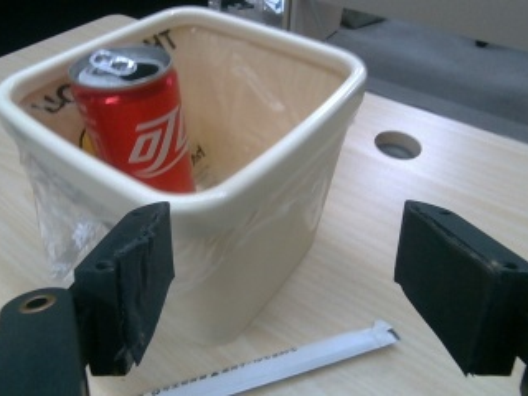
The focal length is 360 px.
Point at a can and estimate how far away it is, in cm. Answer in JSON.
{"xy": [137, 124], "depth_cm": 18.5}
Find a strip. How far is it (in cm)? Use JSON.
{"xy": [291, 362], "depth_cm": 23.3}
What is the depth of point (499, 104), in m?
1.609
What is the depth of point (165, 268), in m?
0.090
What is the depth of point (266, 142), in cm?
28.9
